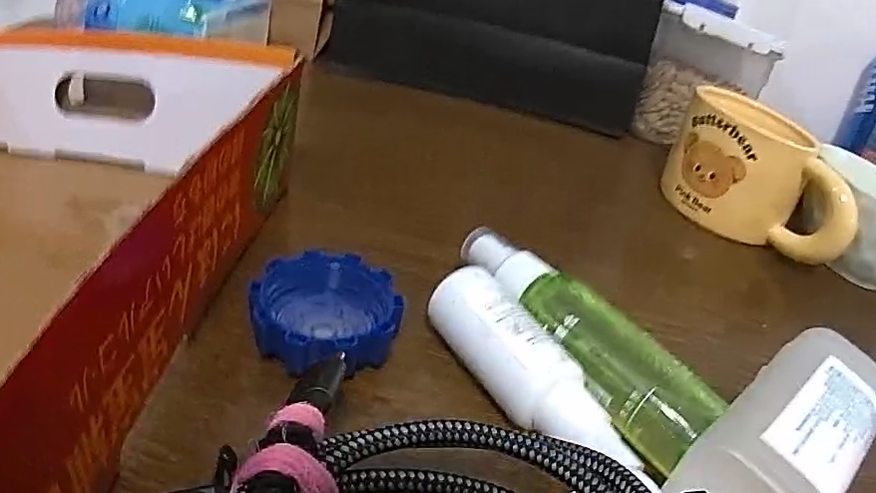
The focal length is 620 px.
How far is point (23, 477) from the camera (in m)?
0.102
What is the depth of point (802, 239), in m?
0.342
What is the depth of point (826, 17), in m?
0.457
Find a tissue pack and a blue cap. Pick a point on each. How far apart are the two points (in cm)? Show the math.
Tissue pack: at (168, 10), depth: about 39.1 cm
Blue cap: at (312, 302), depth: about 21.8 cm
Difference across the image: about 28.4 cm
Depth difference = 39.1 - 21.8 = 17.3 cm
Total distance = sqrt(difference across the image^2 + depth difference^2) = sqrt(28.4^2 + 17.3^2) = 33.3 cm
